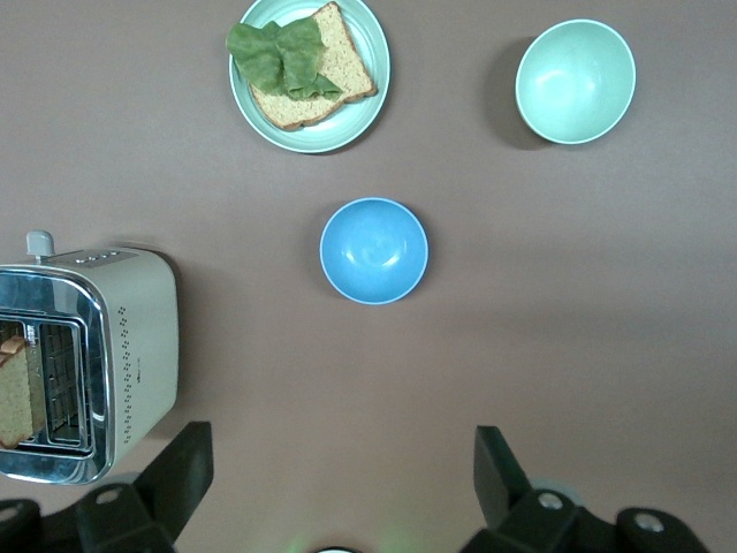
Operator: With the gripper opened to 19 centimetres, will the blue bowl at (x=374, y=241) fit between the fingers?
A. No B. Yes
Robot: B
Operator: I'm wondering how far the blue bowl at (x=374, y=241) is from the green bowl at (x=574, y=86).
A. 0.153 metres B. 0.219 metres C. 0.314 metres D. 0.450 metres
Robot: C
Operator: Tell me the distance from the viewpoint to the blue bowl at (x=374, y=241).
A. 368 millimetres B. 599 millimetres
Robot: B
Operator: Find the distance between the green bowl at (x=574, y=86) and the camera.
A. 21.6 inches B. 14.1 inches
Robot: A
